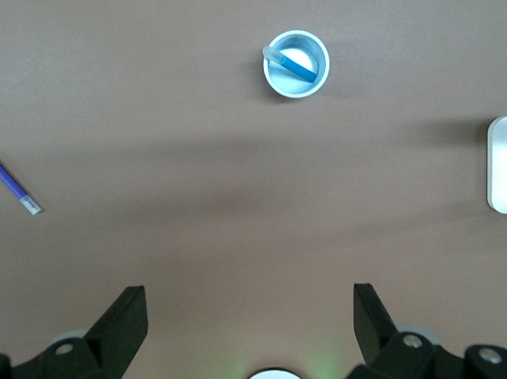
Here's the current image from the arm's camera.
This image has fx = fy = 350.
How distant is the blue marker at pixel (x=294, y=64) from the gripper fingertips?
Options: 0.420 m | 0.253 m | 0.153 m | 0.092 m
Answer: 0.420 m
By how much should the gripper move forward to bring its tips level with the blue cup at pixel (x=319, y=79)?
Options: 0.344 m | 0.203 m | 0.120 m | 0.584 m
Answer: 0.344 m
Shift the hand to face the blue cup at pixel (x=319, y=79): how much over and up or down?
Options: 0.079 m right and 0.136 m up | 0.079 m left and 0.136 m down | 0.079 m right and 0.136 m down | 0.079 m left and 0.136 m up
Answer: 0.079 m right and 0.136 m up
